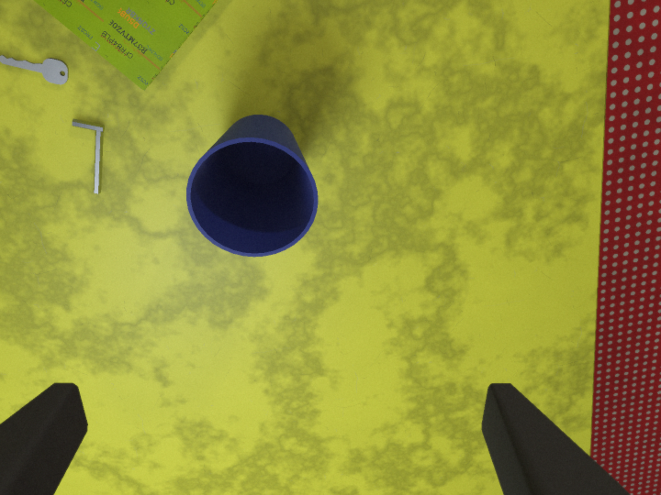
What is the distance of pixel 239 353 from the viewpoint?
0.582 metres

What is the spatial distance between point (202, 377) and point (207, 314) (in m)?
0.084

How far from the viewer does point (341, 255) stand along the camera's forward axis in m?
0.530

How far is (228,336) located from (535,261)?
1.046 feet

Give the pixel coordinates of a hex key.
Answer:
(97, 149)

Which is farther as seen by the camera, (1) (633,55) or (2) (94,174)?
(1) (633,55)

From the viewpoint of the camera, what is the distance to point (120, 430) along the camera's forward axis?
62.7 centimetres

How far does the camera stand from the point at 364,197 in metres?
0.501

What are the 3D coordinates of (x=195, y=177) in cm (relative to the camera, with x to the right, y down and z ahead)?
(-9.3, -4.8, 38.0)

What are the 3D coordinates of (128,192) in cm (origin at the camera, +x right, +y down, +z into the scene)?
(-17.7, -4.9, 48.5)

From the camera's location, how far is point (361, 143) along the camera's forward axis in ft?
1.559

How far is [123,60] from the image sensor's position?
0.414 meters

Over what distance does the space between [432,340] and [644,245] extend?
985 mm

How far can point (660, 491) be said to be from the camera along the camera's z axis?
5.926 ft

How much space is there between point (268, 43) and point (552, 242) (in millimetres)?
323

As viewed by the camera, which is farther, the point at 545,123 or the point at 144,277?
the point at 144,277

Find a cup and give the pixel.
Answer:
(252,189)

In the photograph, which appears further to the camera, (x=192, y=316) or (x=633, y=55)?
(x=633, y=55)

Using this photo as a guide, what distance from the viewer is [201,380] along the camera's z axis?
59.7 centimetres
